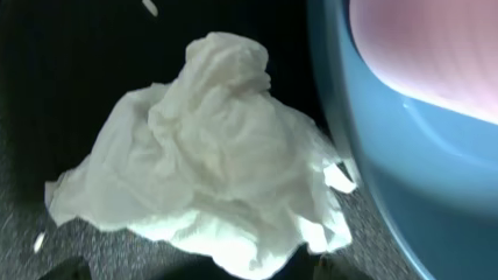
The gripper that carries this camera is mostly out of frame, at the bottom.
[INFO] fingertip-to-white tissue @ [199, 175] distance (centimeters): 2.5
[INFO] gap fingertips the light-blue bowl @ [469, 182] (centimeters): 10.6
